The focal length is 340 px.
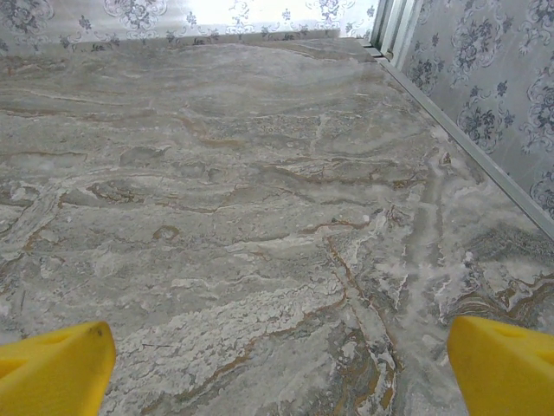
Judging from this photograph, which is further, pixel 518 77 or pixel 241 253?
pixel 518 77

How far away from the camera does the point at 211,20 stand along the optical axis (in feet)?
1.320

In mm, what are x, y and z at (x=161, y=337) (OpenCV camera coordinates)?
(-55, 61, 159)

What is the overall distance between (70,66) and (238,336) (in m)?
0.326

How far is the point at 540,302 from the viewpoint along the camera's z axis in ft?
0.595

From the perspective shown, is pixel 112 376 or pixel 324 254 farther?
pixel 324 254

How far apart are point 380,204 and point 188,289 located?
5.23 inches

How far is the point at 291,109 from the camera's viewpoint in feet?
0.978

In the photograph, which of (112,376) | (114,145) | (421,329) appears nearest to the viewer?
(112,376)

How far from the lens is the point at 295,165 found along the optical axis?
0.248m

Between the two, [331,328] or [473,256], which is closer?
[331,328]

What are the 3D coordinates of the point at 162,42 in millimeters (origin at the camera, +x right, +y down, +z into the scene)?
(-139, -199, 403)

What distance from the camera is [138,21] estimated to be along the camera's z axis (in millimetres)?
383

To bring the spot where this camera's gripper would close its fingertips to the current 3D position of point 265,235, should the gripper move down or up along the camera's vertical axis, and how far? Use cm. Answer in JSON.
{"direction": "up", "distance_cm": 1.9}

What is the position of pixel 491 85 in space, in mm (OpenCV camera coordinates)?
(213, -123, 334)

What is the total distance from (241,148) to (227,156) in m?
0.014

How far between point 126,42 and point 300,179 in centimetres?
30.4

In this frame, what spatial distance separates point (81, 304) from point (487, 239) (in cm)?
23.5

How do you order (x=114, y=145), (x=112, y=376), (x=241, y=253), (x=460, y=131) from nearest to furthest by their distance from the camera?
(x=112, y=376)
(x=241, y=253)
(x=114, y=145)
(x=460, y=131)

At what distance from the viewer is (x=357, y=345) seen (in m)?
0.161

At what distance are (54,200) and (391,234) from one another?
0.214 m

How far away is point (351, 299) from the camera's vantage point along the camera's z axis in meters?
0.178

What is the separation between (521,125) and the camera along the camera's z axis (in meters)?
0.309

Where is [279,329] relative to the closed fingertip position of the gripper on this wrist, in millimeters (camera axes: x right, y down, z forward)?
(-1, 24, 71)

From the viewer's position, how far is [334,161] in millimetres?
252

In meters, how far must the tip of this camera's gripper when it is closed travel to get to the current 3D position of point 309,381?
0.071

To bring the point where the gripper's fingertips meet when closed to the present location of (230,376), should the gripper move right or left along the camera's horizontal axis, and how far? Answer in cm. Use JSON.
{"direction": "left", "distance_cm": 2.2}
